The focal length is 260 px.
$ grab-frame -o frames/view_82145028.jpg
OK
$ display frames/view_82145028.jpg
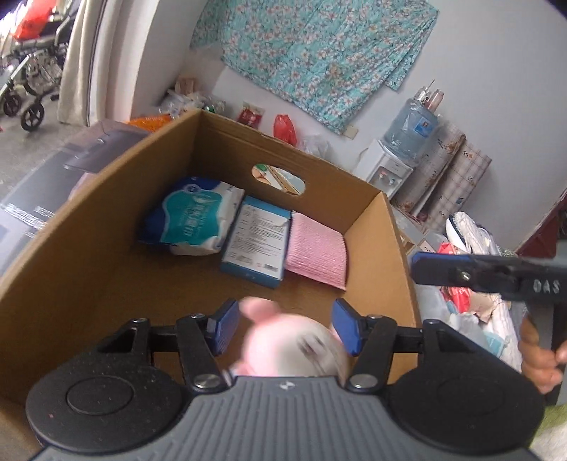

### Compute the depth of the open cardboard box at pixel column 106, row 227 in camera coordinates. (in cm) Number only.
19.1

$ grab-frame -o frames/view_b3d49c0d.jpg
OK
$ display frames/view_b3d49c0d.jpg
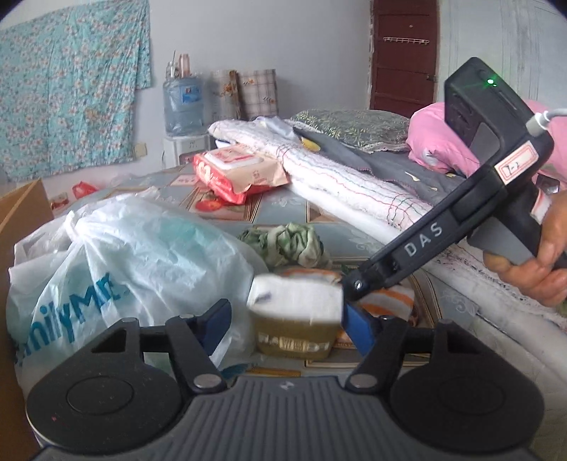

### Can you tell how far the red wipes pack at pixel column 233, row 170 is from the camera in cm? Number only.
40.8

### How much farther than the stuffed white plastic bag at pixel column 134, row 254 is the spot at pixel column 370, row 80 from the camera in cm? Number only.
225.6

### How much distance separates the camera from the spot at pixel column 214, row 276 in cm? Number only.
15.4

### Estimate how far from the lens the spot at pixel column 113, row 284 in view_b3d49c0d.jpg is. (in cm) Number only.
12.9

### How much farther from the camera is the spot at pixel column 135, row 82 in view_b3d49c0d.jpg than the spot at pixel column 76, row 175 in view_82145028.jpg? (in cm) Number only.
93.6

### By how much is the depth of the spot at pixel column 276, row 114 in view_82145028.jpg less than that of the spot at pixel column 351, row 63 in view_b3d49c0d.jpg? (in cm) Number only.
44.9

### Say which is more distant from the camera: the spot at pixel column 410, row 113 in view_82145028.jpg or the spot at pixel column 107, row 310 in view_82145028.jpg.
spot at pixel column 410, row 113 in view_82145028.jpg

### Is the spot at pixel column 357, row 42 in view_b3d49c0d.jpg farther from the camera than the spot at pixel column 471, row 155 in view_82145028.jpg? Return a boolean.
True

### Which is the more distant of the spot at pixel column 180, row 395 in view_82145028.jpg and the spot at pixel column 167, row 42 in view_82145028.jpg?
spot at pixel column 167, row 42 in view_82145028.jpg

